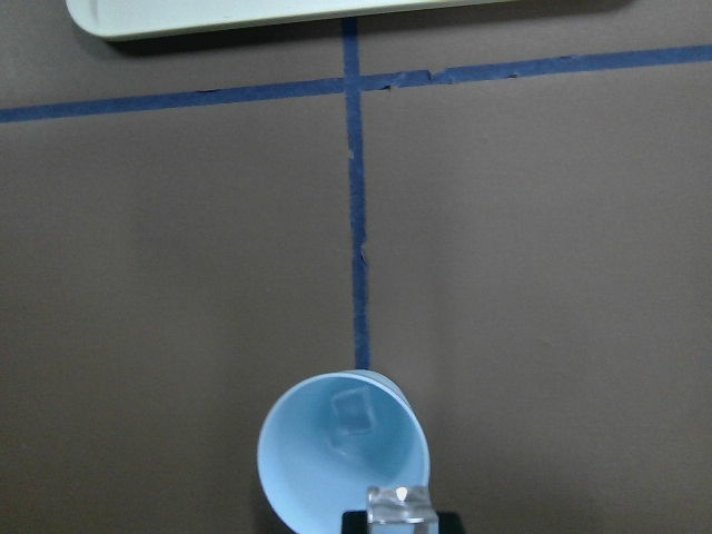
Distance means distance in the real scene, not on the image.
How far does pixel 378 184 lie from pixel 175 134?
0.139m

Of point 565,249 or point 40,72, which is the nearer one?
point 565,249

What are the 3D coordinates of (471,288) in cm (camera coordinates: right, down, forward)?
(6.8, 1.4, 30.9)

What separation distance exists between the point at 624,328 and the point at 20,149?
40.6 centimetres

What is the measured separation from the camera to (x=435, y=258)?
0.312 meters

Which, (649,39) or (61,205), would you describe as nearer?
(649,39)

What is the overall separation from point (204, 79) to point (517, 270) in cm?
23.4

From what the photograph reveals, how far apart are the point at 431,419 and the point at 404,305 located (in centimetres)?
7.0

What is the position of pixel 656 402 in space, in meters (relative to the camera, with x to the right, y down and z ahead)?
(0.171, 0.078, 0.292)

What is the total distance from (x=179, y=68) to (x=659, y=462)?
37.9cm

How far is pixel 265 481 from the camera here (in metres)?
0.233

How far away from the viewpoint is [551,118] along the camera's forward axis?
308 mm

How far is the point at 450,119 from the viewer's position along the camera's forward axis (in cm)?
31.5

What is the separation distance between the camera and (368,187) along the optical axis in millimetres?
320

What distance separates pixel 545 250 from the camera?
0.304 metres

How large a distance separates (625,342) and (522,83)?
164 mm

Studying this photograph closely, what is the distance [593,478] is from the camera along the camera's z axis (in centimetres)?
29.4

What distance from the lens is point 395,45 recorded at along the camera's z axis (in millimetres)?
322

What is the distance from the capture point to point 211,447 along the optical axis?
32.4 cm

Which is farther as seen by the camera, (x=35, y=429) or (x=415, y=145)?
(x=35, y=429)

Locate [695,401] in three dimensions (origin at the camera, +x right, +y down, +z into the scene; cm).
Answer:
(19.1, 7.7, 29.0)
